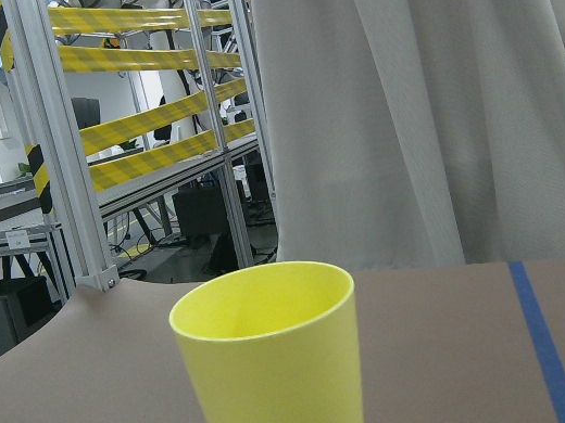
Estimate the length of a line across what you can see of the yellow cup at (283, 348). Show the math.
Real size ≈ 7.0 cm
Opposite edges: (181, 354), (358, 344)
Size in the image = √((358 − 181)² + (354 − 344)²) = 177 px
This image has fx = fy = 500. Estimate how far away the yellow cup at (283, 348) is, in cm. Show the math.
Distance = focal length × real size ÷ size in the image = 500 × 7.0 ÷ 177 = 19.8 cm
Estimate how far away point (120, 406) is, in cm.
33.1
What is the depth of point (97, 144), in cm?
154.5
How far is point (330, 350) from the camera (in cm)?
18.8
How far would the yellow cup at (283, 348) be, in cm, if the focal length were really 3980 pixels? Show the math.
Distance = focal length × real size ÷ size in the image = 3980 × 7.0 ÷ 177 = 157.4 cm
